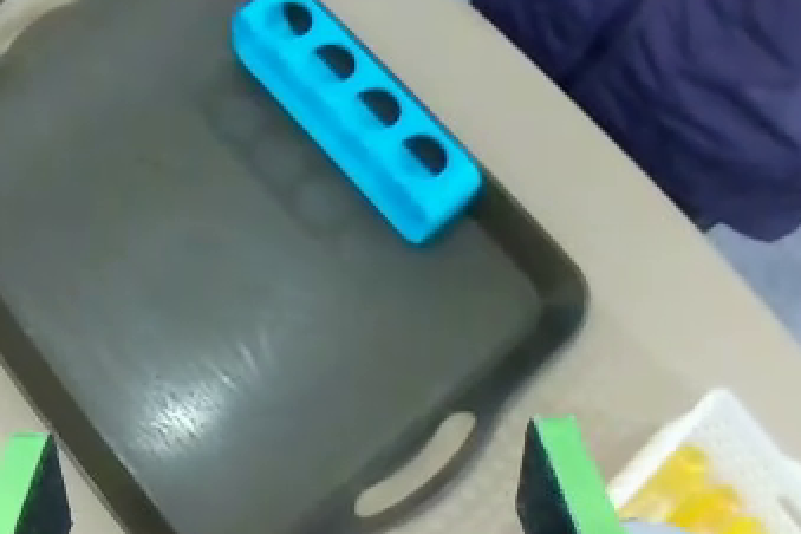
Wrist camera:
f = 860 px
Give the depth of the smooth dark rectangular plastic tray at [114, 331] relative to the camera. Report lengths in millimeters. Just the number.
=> 490
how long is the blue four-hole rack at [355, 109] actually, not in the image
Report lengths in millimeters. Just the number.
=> 173
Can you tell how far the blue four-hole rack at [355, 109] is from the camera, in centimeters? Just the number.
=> 48.2
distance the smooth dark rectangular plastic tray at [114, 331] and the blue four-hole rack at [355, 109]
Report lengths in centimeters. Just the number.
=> 18.9
